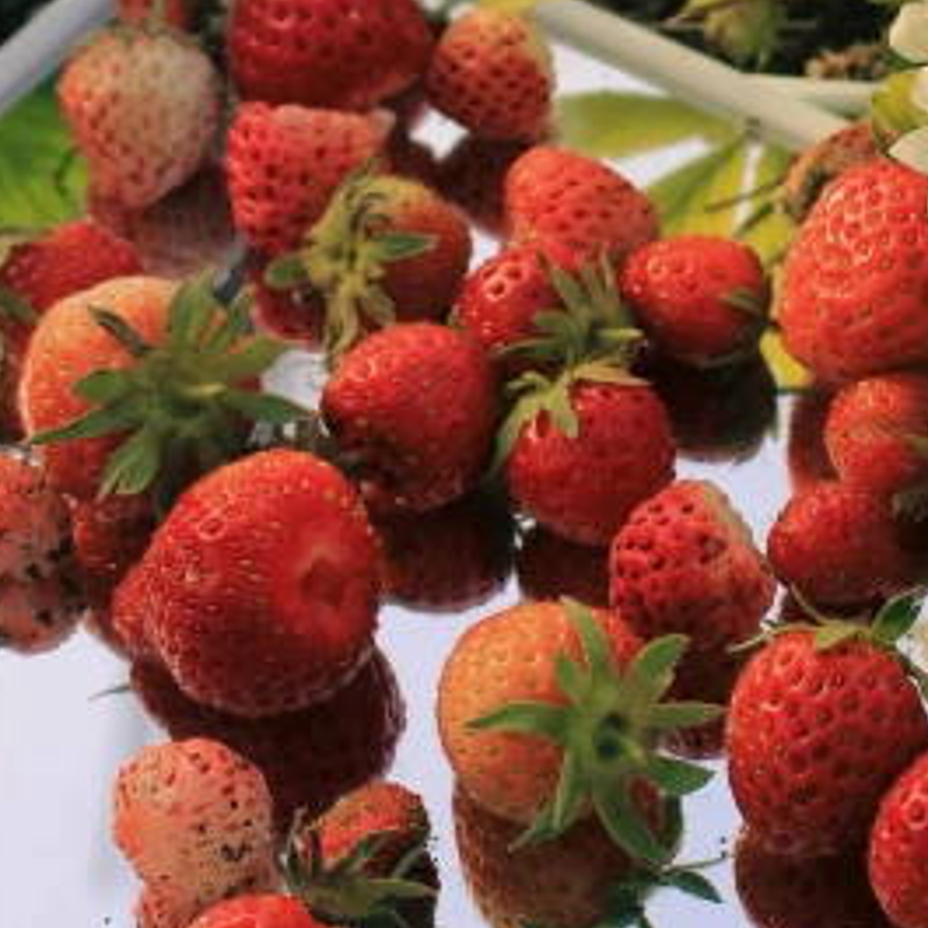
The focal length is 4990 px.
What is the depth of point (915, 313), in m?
0.61
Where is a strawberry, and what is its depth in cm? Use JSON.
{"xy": [565, 719], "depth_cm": 56.7}
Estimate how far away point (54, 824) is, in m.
0.61
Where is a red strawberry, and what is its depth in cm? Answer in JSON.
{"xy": [264, 586], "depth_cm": 58.5}
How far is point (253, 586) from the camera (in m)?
0.58
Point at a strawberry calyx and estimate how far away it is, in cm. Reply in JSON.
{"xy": [180, 393], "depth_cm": 59.9}
